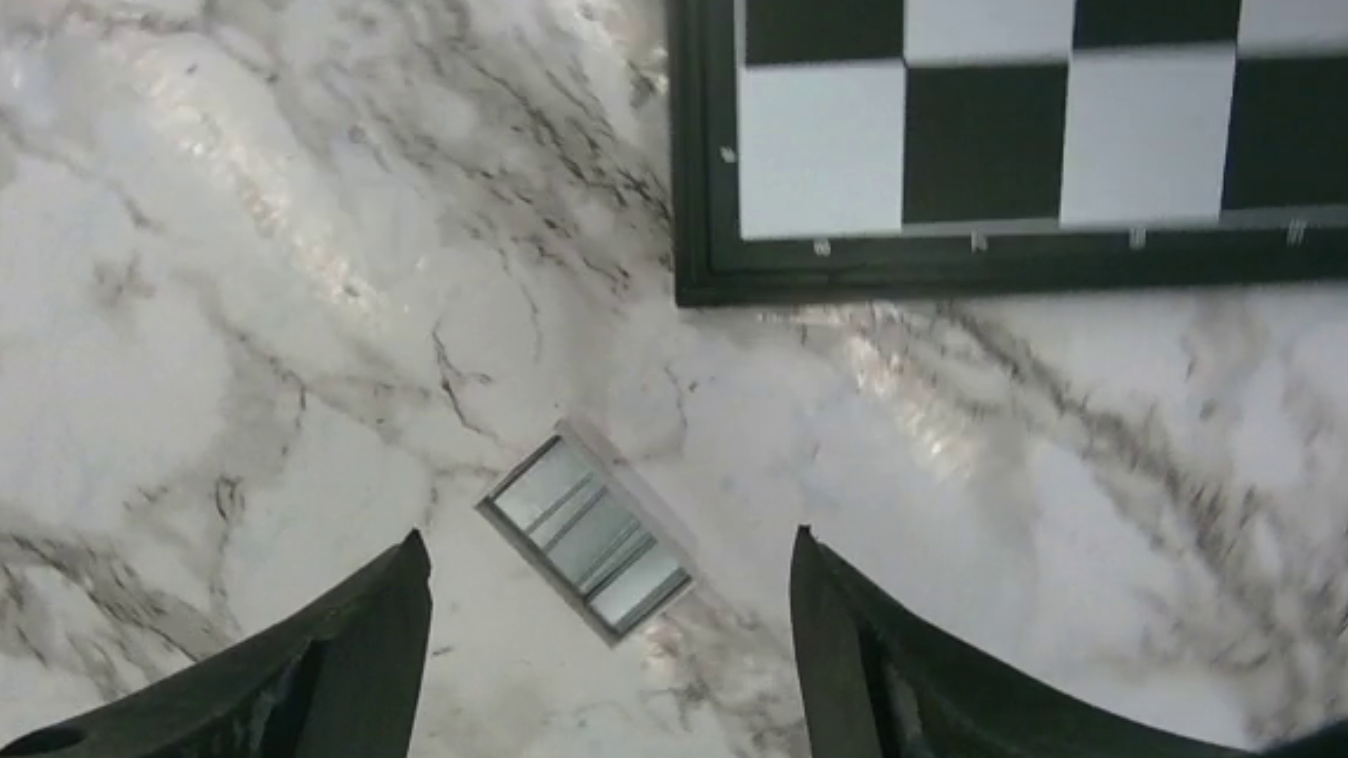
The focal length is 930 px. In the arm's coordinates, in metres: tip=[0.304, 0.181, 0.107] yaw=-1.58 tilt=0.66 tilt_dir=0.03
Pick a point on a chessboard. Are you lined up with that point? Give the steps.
Chessboard: pixel (956, 81)
Going straight down, the gripper lands at: (632, 437)
Offset right in the image ≈ 0.071 m
Offset up in the image ≈ 0.084 m
Image right, in the arm's axes = (cos(yaw), sin(yaw)) = (cos(-1.58), sin(-1.58)) = (-0.009, -1.000)
Image up, in the arm's axes = (-sin(yaw), cos(yaw)) = (1.000, -0.009)
Move = offset right × image right + offset up × image up = 0.071 × (-0.009, -1.000) + 0.084 × (1.000, -0.009) = (0.083, -0.072) m
Target = tip + move = (0.304, 0.181) + (0.083, -0.072) = (0.387, 0.109) m
Length of the move = √(0.083² + (-0.072)²) = 0.110 m
Lined up (within 0.02 m)? 0.110 ≥ 0.02, so no
